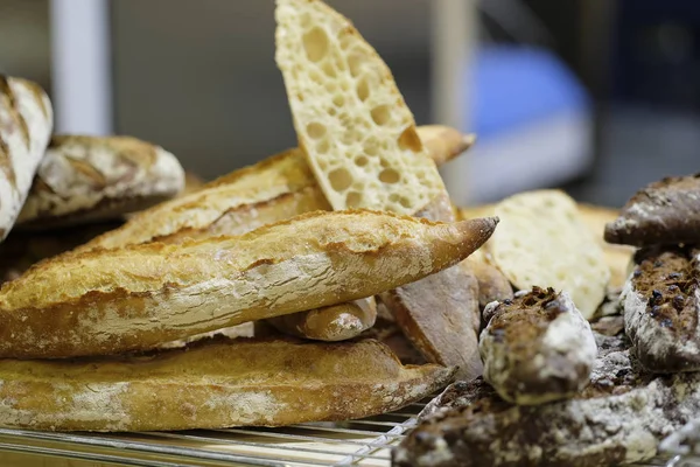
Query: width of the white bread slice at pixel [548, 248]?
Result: 8.0 centimeters.
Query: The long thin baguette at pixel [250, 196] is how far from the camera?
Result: 112.4 centimeters.
